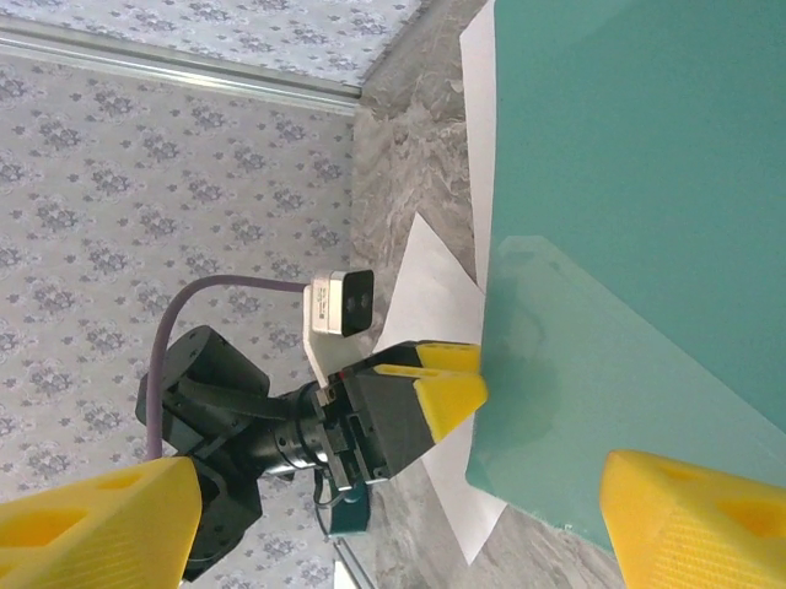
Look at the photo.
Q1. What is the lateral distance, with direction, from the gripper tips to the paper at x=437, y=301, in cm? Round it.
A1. Right by 5 centimeters.

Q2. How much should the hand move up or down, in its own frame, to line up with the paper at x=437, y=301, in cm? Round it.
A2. Down by 15 centimeters.

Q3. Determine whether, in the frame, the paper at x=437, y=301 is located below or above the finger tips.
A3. Above.

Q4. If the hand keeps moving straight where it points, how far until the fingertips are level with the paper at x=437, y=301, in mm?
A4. ~381 millimeters.

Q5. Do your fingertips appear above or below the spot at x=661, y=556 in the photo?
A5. Above.

